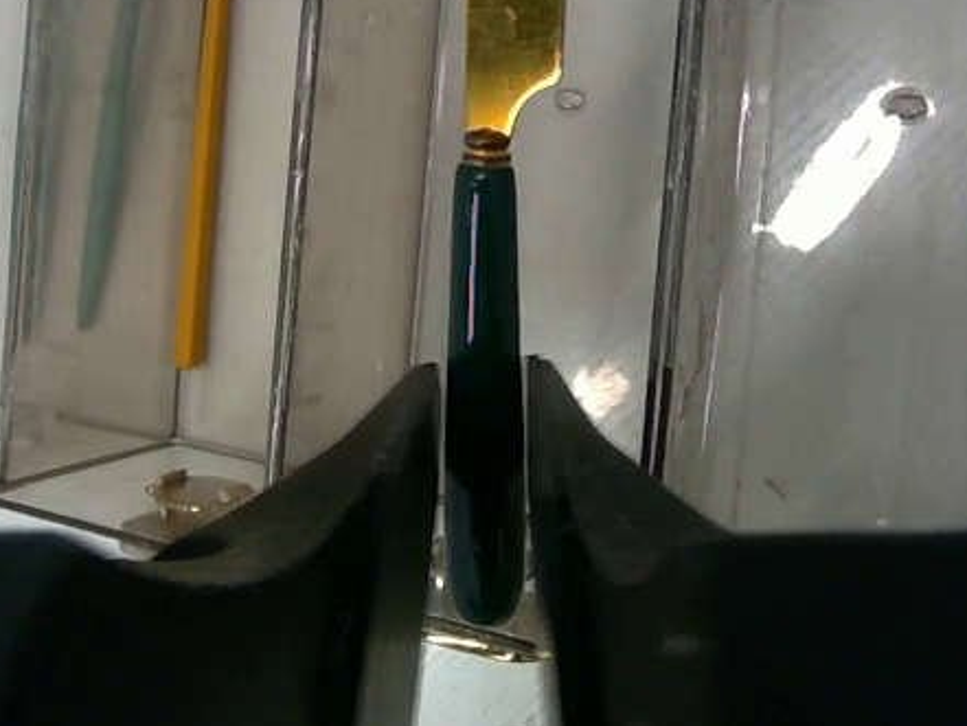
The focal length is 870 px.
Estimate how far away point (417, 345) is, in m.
0.235
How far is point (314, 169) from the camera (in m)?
0.183
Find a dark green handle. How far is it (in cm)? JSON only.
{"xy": [481, 358], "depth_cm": 13.3}
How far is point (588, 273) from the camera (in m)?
0.218
